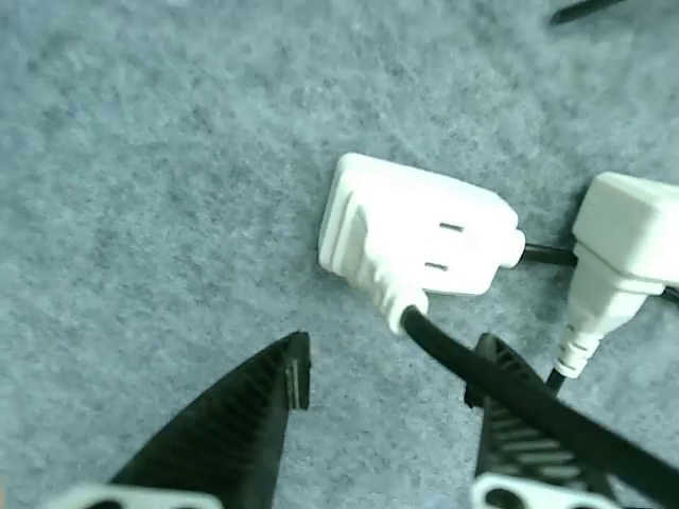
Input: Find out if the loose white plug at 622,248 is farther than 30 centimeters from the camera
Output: No
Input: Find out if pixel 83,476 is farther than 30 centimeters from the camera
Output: No
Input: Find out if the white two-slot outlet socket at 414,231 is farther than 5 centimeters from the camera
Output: Yes
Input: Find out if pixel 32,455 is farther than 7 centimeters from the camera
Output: Yes
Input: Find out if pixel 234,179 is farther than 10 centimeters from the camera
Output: Yes
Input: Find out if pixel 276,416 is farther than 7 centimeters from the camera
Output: Yes
